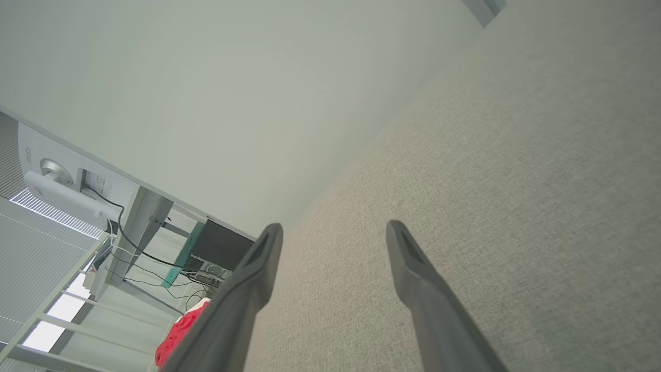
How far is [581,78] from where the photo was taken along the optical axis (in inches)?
6.89

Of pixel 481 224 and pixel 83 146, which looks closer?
pixel 481 224

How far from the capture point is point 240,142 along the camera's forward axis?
0.766 metres

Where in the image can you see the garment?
[177,332]

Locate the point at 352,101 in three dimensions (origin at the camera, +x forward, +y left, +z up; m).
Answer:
(0.691, -0.058, 0.218)

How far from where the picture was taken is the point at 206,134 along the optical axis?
75.4cm

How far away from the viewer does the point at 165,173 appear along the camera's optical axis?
0.832 metres

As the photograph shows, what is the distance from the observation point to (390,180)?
0.980 ft

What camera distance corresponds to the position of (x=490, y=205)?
176 millimetres

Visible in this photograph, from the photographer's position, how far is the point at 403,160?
30.0 cm

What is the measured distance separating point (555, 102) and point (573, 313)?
145mm

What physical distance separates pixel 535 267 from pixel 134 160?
0.996 meters

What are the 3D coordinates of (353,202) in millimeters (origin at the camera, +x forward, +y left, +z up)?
(342, -31, -22)

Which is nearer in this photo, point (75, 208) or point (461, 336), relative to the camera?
point (461, 336)

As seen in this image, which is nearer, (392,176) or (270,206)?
(392,176)

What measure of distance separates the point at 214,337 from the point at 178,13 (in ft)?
2.430

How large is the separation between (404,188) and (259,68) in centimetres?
54.2

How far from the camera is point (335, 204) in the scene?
389 mm
